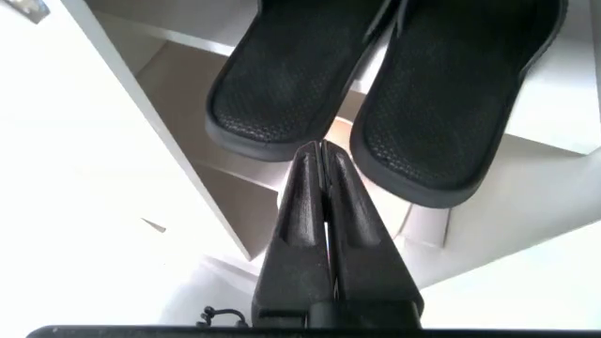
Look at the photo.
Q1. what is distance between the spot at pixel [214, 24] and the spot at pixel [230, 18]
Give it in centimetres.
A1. 1.5 cm

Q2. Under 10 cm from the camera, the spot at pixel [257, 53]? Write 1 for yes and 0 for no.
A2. 0

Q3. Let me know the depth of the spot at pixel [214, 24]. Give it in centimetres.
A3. 27.1 cm

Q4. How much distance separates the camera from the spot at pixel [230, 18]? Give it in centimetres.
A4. 27.2 cm

